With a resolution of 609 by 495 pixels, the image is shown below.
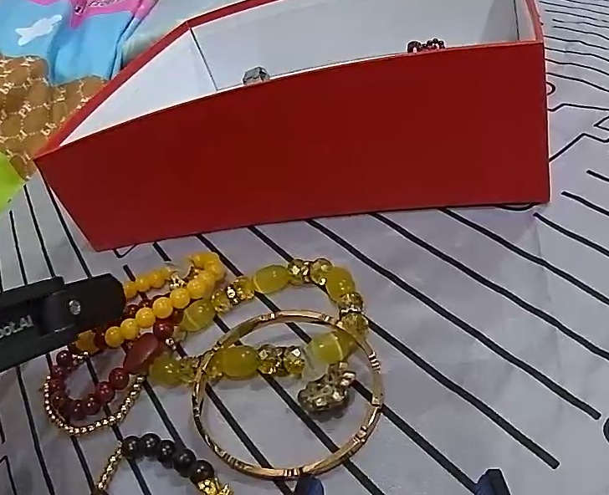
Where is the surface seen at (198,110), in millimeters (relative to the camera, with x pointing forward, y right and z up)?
(192, -41, 53)

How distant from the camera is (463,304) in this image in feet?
0.530

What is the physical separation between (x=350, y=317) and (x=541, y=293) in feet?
0.206

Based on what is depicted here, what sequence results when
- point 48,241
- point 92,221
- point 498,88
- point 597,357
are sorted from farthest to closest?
1. point 48,241
2. point 92,221
3. point 498,88
4. point 597,357

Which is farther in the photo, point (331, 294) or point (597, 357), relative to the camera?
point (331, 294)

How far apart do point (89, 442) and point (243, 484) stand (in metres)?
0.072

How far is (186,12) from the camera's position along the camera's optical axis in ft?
1.821

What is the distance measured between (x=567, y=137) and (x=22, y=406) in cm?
27.4

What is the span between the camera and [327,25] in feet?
1.105

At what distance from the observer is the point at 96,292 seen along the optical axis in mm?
184

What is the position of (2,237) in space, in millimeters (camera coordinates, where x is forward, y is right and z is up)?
(352, -233, 21)

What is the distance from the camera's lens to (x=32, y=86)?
0.524 metres

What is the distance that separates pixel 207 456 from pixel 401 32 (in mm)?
288

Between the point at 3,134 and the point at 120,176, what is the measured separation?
383mm

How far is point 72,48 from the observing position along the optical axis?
575mm

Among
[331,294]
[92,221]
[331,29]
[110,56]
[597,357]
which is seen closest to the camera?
[597,357]

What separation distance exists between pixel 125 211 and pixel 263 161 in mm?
82

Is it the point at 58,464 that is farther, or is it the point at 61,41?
the point at 61,41

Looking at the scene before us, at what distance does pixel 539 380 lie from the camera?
0.131 m

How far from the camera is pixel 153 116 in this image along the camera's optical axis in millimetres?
197

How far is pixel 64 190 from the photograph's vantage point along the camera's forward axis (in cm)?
24.0

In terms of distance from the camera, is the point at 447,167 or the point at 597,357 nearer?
the point at 597,357

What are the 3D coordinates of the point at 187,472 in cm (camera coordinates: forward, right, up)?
(14.5, -3.8, -6.6)
